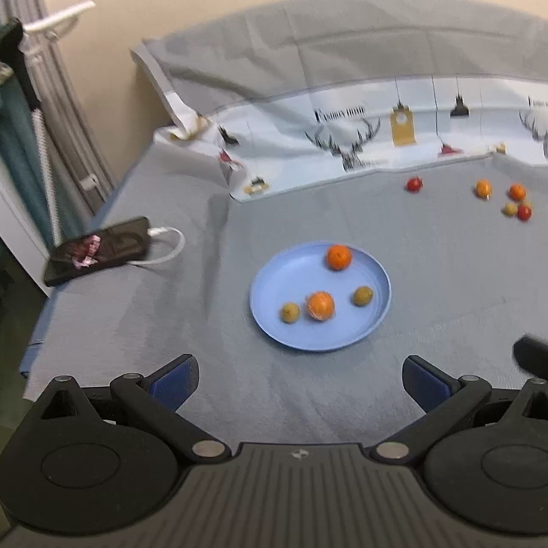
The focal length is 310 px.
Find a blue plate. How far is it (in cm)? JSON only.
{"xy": [296, 272], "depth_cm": 48.6}
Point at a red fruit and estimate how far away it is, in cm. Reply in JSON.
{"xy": [415, 183], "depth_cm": 58.9}
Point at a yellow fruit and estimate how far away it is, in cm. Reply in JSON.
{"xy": [289, 311], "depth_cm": 42.0}
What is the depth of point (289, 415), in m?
0.346
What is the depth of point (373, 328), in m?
0.384
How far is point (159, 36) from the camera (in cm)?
62.2
